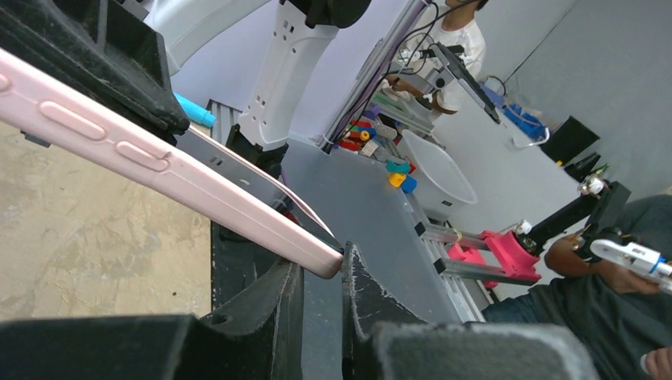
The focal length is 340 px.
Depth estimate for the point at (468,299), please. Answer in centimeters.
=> 77.2 centimeters.
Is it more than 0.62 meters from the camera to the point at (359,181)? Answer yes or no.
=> Yes.
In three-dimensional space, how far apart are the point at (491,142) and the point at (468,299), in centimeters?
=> 222.8 centimeters.
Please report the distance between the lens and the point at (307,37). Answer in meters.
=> 0.406 meters.
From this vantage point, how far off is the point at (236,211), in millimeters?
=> 94 millimeters.
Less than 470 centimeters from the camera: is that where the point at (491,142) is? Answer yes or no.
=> Yes.
